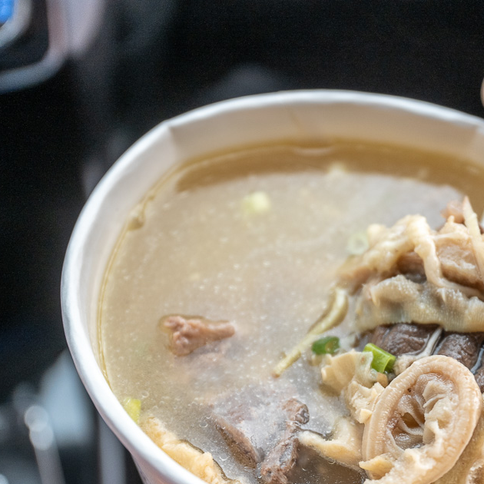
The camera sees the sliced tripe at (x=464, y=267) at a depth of 23 centimeters.
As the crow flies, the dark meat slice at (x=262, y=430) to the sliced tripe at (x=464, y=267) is 6 centimeters.
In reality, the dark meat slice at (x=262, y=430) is 2 centimeters wide.
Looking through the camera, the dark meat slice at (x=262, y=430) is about 22 centimeters away.
